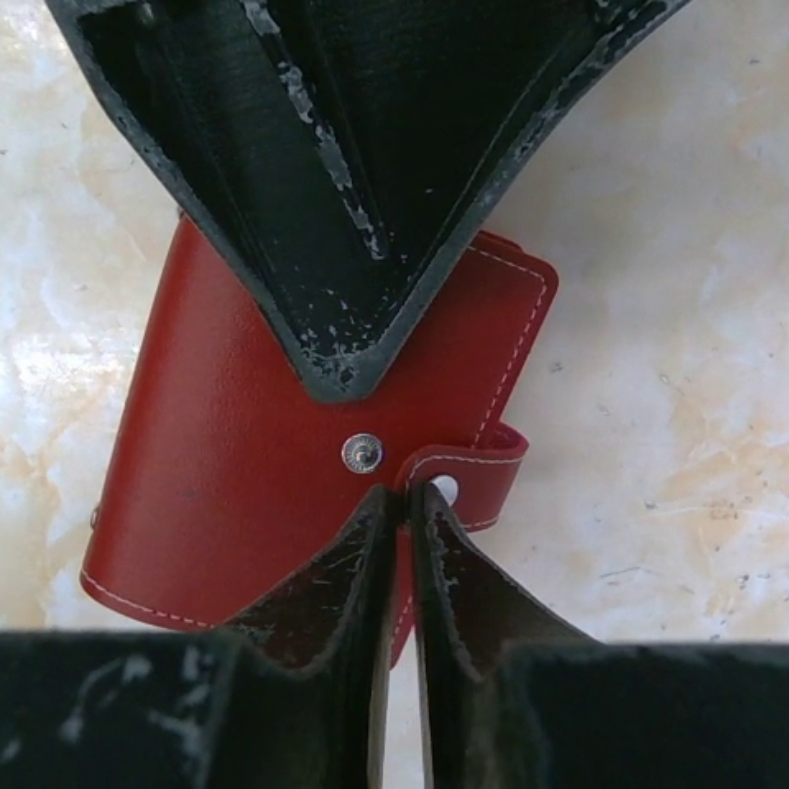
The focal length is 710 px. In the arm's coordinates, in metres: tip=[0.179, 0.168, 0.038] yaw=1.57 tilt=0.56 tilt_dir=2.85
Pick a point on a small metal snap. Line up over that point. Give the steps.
Small metal snap: pixel (362, 452)
Spot straight below the gripper: (385, 444)
Gap right in the image ≈ -0.008 m
Gap up in the image ≈ 0.008 m
Image right, in the arm's axes = (cos(yaw), sin(yaw)) = (cos(1.57), sin(1.57)) = (0.001, 1.000)
Image up, in the arm's axes = (-sin(yaw), cos(yaw)) = (-1.000, 0.001)
Move = gap right × image right + gap up × image up = -0.008 × (0.001, 1.000) + 0.008 × (-1.000, 0.001) = (-0.008, -0.008) m
Goal = tip + move = (0.179, 0.168) + (-0.008, -0.008) = (0.171, 0.160) m
Length of the move = √((-0.008)² + (-0.008)²) = 0.011 m
Already lined up (within 0.02 m)? 0.011 < 0.02, so yes
